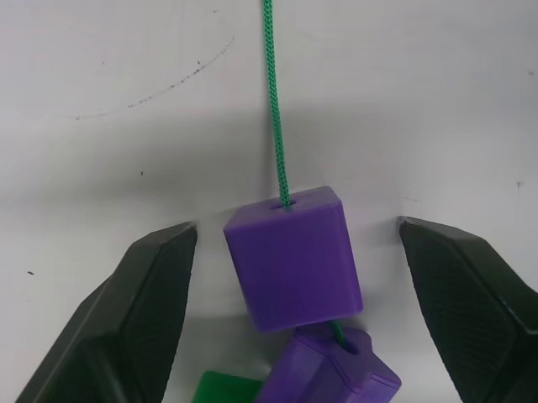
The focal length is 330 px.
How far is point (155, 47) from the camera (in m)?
0.096
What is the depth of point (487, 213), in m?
0.101
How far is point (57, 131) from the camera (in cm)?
10.3
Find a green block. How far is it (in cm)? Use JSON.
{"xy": [217, 388], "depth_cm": 10.8}
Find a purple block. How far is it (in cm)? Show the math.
Position in the image: (292, 256)
Edges: (236, 272), (350, 248)
Size in the image = √((350 - 236)² + (272 - 248)²) = 116 px
Real size ≈ 2.9 cm
Depth = focal length · real size / size in the image = 330 · 2.9 / 116 = 8.2 cm
